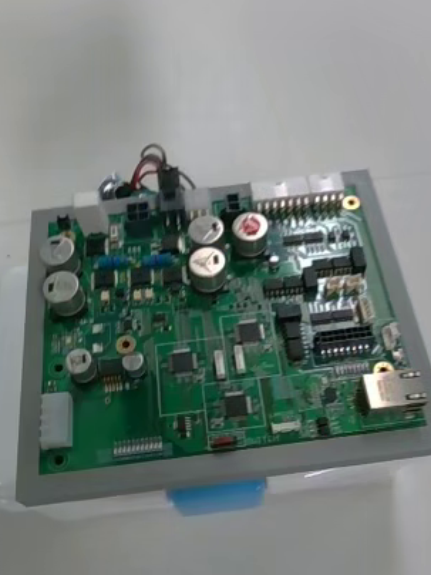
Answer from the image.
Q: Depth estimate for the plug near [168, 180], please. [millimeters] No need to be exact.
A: Around 314 millimeters.
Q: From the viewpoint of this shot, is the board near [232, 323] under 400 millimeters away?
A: yep
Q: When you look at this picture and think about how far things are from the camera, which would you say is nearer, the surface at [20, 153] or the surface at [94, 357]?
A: The surface at [94, 357] is closest.
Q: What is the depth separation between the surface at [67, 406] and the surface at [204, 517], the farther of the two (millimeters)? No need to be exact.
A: by 113 millimeters
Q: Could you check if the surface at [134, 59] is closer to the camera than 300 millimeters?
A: nope
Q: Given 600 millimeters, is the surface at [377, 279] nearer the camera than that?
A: yep
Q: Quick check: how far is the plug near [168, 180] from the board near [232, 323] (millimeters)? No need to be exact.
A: approx 93 millimeters
